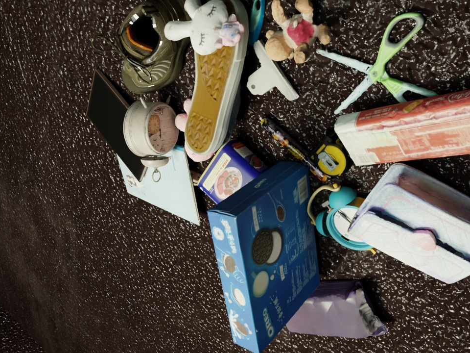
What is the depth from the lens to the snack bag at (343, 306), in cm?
80.9
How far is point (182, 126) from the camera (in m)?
0.769
